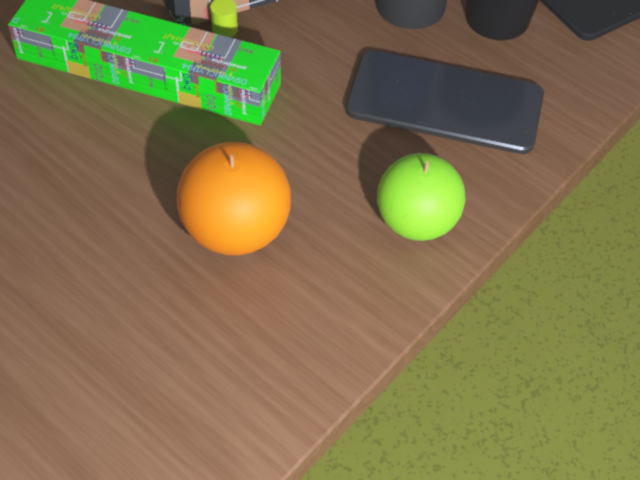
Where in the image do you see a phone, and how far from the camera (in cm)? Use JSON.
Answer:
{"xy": [446, 101], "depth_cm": 84.0}

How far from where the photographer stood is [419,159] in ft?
2.44

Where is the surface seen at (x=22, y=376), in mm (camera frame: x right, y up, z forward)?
(-195, -89, 701)

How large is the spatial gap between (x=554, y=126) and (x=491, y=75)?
66mm

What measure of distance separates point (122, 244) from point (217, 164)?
0.10 meters

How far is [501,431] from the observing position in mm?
1405

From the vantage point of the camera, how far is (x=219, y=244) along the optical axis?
722 mm

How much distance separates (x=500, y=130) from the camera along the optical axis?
824 mm

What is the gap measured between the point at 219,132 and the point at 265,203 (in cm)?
13.3

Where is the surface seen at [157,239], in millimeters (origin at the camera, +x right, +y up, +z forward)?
(-116, 0, 767)

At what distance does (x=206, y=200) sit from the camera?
708 mm

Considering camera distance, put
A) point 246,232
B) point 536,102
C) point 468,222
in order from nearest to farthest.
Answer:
1. point 246,232
2. point 468,222
3. point 536,102

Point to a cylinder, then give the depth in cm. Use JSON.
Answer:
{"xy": [224, 17], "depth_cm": 86.4}

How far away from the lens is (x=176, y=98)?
0.84 m

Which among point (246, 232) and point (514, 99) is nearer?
point (246, 232)

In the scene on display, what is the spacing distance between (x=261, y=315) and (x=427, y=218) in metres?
0.13

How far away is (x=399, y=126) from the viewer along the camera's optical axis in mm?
829

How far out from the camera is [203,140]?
0.82 meters

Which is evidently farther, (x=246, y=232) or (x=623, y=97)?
(x=623, y=97)
